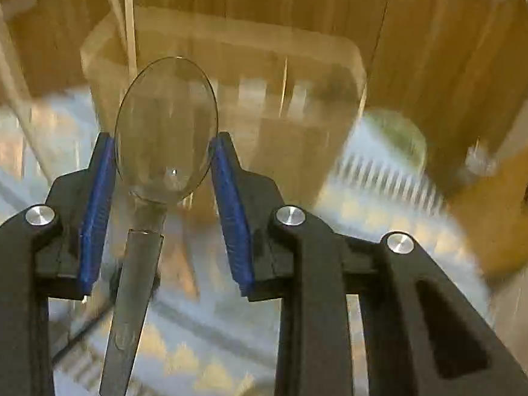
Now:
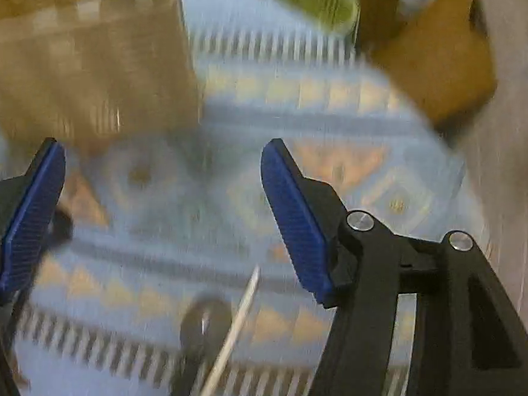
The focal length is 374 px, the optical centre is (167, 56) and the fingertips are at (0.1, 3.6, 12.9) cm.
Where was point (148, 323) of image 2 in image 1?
[204, 395]
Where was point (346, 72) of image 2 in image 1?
[431, 216]
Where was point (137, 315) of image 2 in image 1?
[196, 384]
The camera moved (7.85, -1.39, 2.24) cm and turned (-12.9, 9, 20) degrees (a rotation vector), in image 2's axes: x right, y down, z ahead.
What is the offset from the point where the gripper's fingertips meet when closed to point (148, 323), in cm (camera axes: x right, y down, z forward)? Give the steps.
Match in image 1: (204, 395)
Lens distortion: too large to triangulate
Estimated depth ≈ 21.1 cm
Right of the camera ≈ -1.3 cm
Down from the camera ≈ 18.6 cm
Offset = (right, down, depth) − fingertips = (-1.3, 18.6, 21.1) − (0.1, 3.6, 12.9) = (-1.4, 15.0, 8.2) cm
Between the fingers? no
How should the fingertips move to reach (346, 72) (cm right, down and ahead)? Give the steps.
Match in image 1: (431, 216)
Lens distortion: too large to triangulate
Estimated depth ≈ 30.6 cm
Right of the camera ≈ 16.0 cm
Down from the camera ≈ 1.4 cm
Offset = (right, down, depth) − fingertips = (16.0, 1.4, 30.6) − (0.1, 3.6, 12.9) = (15.9, -2.2, 17.7) cm
Between the fingers? no
